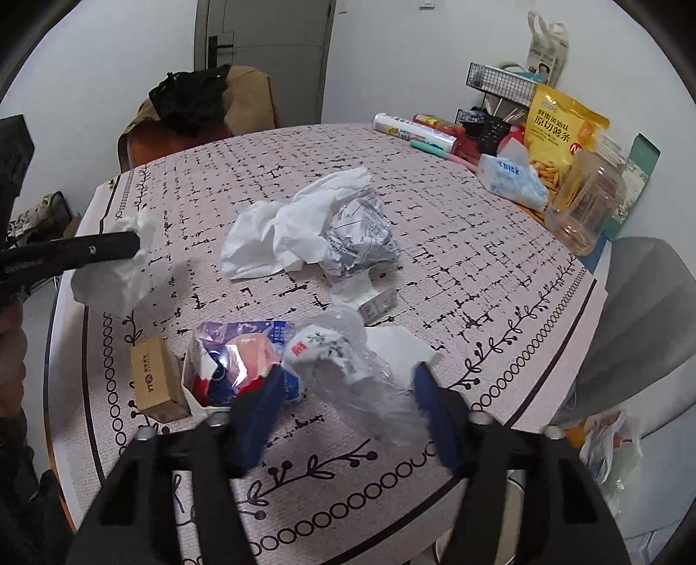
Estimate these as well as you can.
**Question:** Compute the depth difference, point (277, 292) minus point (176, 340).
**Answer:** Approx. 4.1 cm.

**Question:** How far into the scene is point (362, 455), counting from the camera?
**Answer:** Approx. 14.3 cm.

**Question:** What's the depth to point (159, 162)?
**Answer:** Approx. 37.6 cm.

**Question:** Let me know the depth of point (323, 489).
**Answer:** Approx. 12.6 cm.

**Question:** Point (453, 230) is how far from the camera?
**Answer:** Approx. 30.6 cm.

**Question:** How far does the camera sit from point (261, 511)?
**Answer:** Approx. 11.1 cm.

